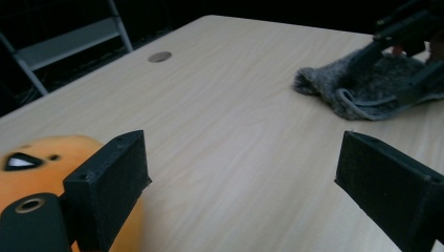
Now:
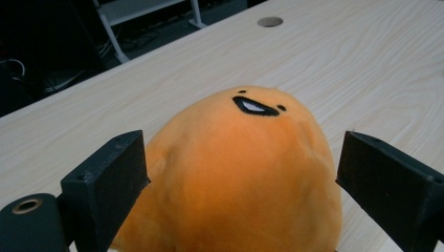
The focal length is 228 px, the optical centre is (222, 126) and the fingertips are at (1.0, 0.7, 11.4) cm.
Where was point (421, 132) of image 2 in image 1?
[261, 144]
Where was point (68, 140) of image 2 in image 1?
out of view
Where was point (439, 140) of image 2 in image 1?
[273, 148]
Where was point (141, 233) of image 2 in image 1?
out of view
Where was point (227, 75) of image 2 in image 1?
[108, 114]
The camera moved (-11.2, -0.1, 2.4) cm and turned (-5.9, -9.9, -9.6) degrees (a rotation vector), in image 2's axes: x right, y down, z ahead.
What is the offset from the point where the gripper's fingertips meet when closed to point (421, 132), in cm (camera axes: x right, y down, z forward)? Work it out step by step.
In image 1: (261, 144)
Lens distortion: small
Corrected for the turn = (261, 144) rotated by (5.9, 9.9, 9.6) degrees = (301, 131)
Shift in x = 301 − 421 = -120 px
Pixels from centre = 301 − 222 = 79 px
Depth = (focal length × move right − pixels from centre × move ahead) ÷ shift = (228 × (-11.2) − 79 × 2.4) ÷ (-120) = (-2553.6 − 189.6) ÷ (-120) = -2743.2 ÷ (-120) = 22.9 cm
Right of the camera ≈ 20.3 cm
Down from the camera ≈ 0.7 cm
Offset = (right, down, depth) − fingertips = (20.3, 0.7, 22.9) − (1.0, 0.7, 11.4) = (19.3, 0.0, 11.5) cm
Between the fingers? no
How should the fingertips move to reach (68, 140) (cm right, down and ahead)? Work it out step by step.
In image 1: out of view, so can't triangulate
Depth by eye ≈ 28.6 cm
Right of the camera ≈ -19.5 cm
Down from the camera ≈ 1.8 cm
Offset = (right, down, depth) − fingertips = (-19.5, 1.8, 28.6) − (1.0, 0.7, 11.4) = (-20.5, 1.1, 17.2) cm
Between the fingers? no
